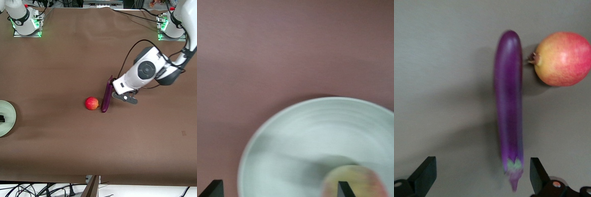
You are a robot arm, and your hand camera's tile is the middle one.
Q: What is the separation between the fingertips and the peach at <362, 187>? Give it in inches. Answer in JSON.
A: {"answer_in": 3}
